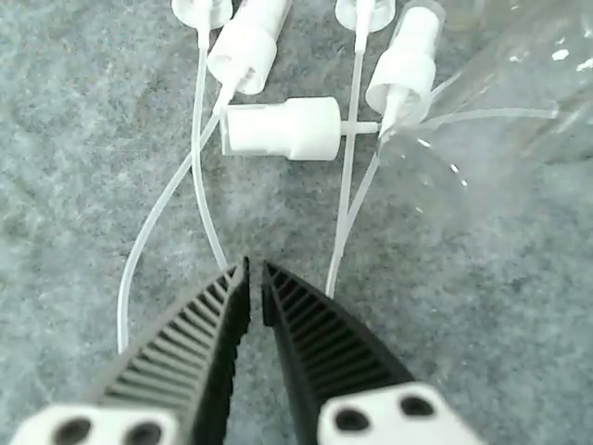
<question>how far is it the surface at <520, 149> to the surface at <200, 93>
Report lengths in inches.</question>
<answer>My estimate is 4.6 inches.</answer>
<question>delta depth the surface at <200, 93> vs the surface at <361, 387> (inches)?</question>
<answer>About 2.9 inches.</answer>
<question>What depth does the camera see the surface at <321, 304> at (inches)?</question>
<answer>Estimated at 4.3 inches.</answer>
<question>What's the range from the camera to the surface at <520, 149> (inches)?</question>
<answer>Looks like 5.9 inches.</answer>
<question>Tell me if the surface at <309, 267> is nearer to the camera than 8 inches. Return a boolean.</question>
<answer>True</answer>
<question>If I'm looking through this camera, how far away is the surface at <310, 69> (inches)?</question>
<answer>The depth is 6.2 inches.</answer>
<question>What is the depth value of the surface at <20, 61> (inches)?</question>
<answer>6.3 inches.</answer>
